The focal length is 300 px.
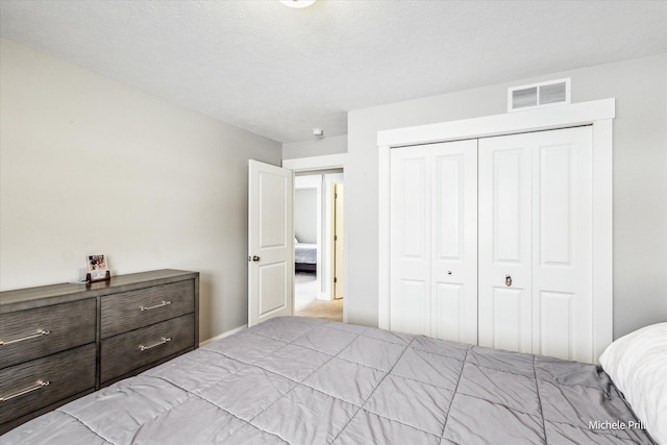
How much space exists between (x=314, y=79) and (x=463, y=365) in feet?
6.88

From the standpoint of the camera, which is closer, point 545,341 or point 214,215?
point 545,341

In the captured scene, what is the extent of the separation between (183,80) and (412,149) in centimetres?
195

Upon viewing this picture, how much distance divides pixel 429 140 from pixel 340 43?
3.82ft

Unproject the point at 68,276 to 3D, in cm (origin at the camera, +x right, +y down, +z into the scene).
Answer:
(-181, 37, 206)

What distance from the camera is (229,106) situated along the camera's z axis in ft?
9.36

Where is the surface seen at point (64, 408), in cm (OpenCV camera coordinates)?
(-88, 61, 99)

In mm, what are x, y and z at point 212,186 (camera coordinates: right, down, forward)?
(-1266, -380, 3162)

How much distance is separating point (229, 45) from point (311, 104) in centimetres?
104

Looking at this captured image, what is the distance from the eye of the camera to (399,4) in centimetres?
152

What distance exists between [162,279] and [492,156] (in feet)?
8.95

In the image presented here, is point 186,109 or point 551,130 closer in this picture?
point 551,130

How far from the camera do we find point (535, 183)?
2.30m

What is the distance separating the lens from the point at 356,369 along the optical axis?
1.30 metres

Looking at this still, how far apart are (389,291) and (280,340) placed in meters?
1.41

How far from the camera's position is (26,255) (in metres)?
1.88

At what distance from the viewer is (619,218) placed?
2.04 m

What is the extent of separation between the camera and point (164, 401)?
103cm

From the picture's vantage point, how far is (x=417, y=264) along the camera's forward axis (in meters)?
2.71

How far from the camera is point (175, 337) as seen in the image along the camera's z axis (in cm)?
235

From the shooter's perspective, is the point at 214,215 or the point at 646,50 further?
the point at 214,215
